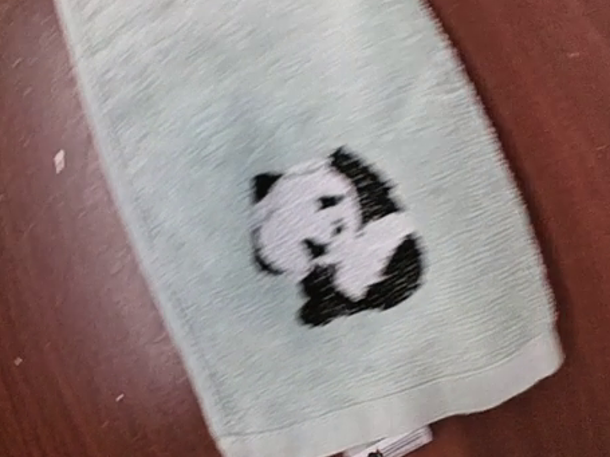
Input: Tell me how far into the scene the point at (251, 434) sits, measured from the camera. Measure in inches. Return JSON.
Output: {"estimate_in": 6.2}
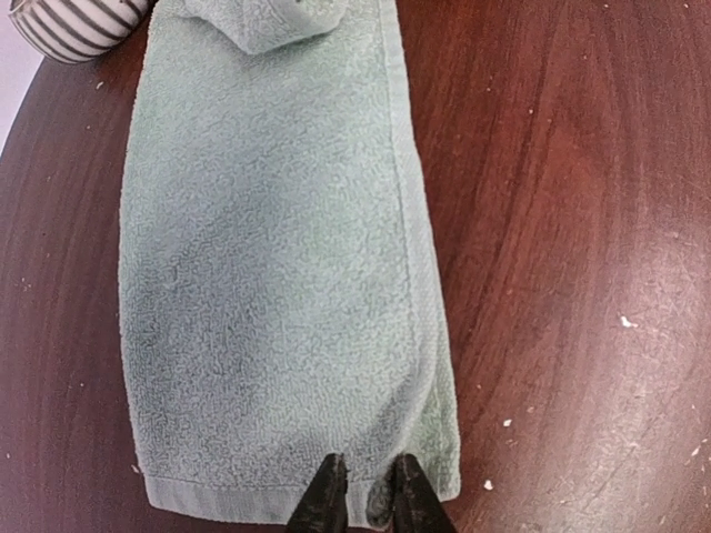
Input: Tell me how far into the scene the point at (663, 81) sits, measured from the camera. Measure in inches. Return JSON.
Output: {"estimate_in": 3.8}
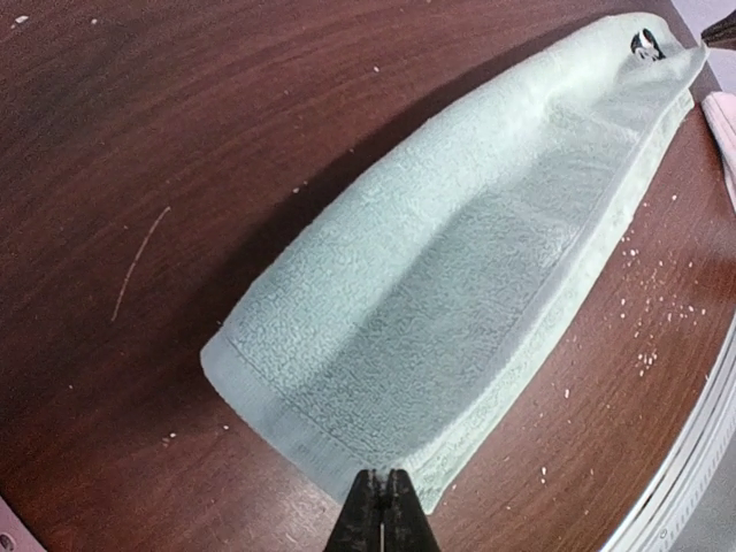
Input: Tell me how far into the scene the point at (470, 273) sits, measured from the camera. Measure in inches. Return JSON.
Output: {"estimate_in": 6.4}
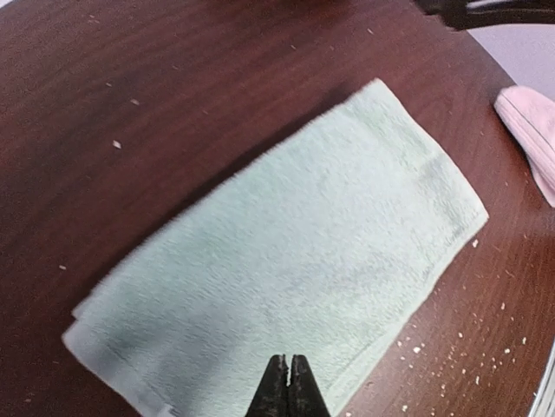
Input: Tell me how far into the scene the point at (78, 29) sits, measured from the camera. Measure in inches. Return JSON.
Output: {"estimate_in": 6.8}
